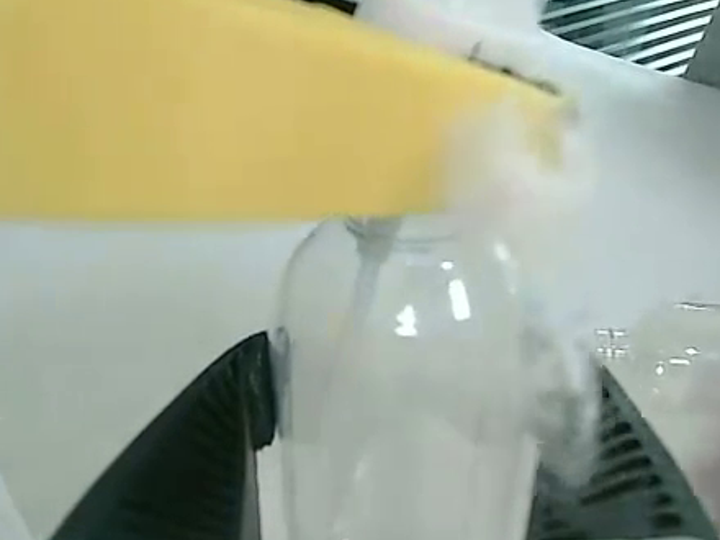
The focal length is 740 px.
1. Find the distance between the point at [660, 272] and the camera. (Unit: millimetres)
Maybe 361 mm.
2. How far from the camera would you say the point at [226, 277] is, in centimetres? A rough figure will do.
Its depth is about 39 cm.
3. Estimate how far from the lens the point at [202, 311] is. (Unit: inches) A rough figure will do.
It's about 14 in away.
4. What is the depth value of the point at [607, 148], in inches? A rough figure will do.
Depth: 18 in.
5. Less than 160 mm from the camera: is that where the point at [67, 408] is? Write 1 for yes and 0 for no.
0
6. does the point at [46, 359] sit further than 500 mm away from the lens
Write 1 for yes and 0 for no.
0
